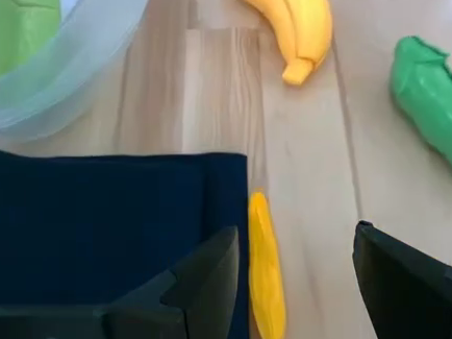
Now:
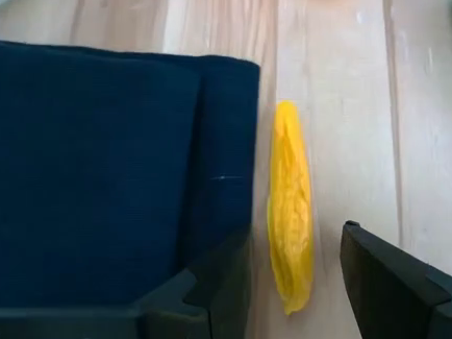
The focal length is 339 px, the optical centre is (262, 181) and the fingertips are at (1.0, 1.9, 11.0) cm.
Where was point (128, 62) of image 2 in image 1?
[149, 164]
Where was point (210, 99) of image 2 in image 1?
[213, 185]
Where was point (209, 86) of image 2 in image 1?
[211, 174]
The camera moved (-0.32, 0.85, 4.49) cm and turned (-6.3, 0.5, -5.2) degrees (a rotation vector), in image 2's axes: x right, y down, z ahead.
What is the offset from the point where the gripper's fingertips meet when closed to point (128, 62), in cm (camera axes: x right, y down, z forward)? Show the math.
Same point in image 1: (149, 164)
Lens distortion: small
Corrected for the turn = (149, 164) rotated by (6.3, -0.5, 5.2) degrees = (148, 116)
Parallax in y = 116 - 62 = 54 px
Pixels from centre = 116 - 181 = -65 px
Depth = (focal length × move down - pixels from centre × move ahead) / parallax = (339 × 0.85 - (-65) × 4.49) / 54 = (288.15 - (-291.85)) / 54 = 580 / 54 = 10.7 cm
Right of the camera = (x - centre x) × depth / focal length = (128 - 262) × 10.7 / 339 = -4.2 cm
Down from the camera = (y - centre y) × depth / focal length = (62 - 181) × 10.7 / 339 = -3.8 cm
From the fingertips = (right, down, depth) - fingertips = (-4.2, -3.8, 10.7) - (1.0, 1.9, 11.0) = (-5.2, -5.7, -0.3) cm
Between the fingers? no
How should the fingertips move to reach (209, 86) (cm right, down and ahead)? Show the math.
Same point in image 1: (211, 174)
Lens distortion: small
Corrected for the turn = (211, 174) rotated by (6.3, -0.5, 5.2) degrees = (210, 132)
Parallax in y = 132 - 86 = 46 px
Pixels from centre = 132 - 181 = -49 px
Depth = (focal length × move down - pixels from centre × move ahead) / parallax = (339 × 0.85 - (-49) × 4.49) / 46 = (288.15 - (-220.01)) / 46 = 508.16 / 46 = 11.0 cm
Right of the camera = (x - centre x) × depth / focal length = (209 - 262) × 11.0 / 339 = -1.7 cm
Down from the camera = (y - centre y) × depth / focal length = (86 - 181) × 11.0 / 339 = -3.1 cm
From the fingertips = (right, down, depth) - fingertips = (-1.7, -3.1, 11.0) - (1.0, 1.9, 11.0) = (-2.7, -5.0, 0.0) cm
Between the fingers? no
